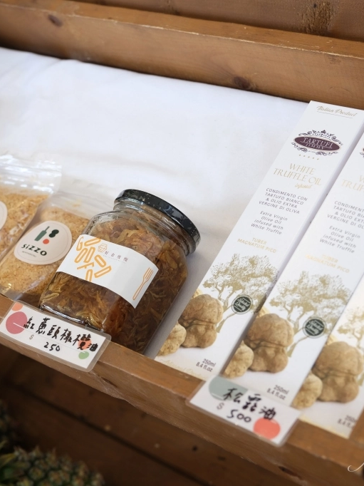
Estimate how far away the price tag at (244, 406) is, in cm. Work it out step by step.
Edge pixels: (201, 386), (290, 430)
Real size ≈ 6.9 cm
Size in pixels = √((290 − 201)² + (430 − 386)²) = 99 px
Focal length ≈ 850 px
Distance = focal length × real size ÷ size in pixels = 850 × 6.9 ÷ 99 = 59.2 cm
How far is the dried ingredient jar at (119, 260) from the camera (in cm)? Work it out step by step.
Edge pixels: (166, 201), (89, 328)
Real size ≈ 12.4 cm
Size in pixels = √((166 − 89)² + (328 − 201)²) = 149 px
Distance = focal length × real size ÷ size in pixels = 850 × 12.4 ÷ 149 = 70.7 cm
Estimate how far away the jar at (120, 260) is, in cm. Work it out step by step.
Edge pixels: (164, 200), (87, 327)
Real size ≈ 12.4 cm
Size in pixels = √((164 − 87)² + (327 − 200)²) = 149 px
Distance = focal length × real size ÷ size in pixels = 850 × 12.4 ÷ 149 = 70.7 cm
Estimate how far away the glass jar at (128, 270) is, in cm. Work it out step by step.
Edge pixels: (165, 200), (89, 327)
Real size ≈ 12.4 cm
Size in pixels = √((165 − 89)² + (327 − 200)²) = 148 px
Distance = focal length × real size ÷ size in pixels = 850 × 12.4 ÷ 148 = 71.2 cm
